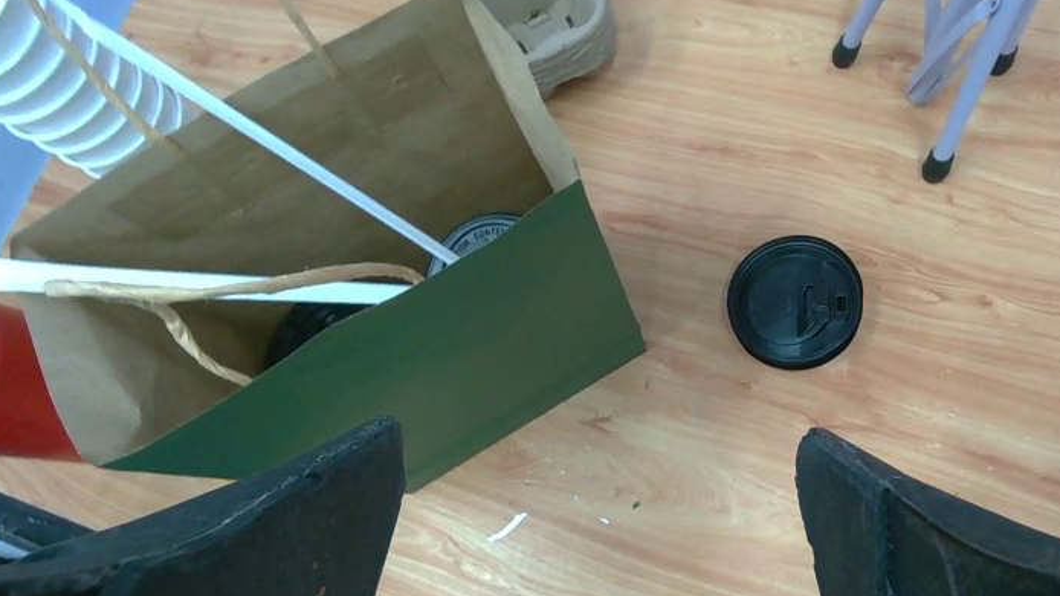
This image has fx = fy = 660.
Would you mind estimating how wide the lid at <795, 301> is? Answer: ~9.2 cm
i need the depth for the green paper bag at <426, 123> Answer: ~32.6 cm
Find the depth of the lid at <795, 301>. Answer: ~46.4 cm
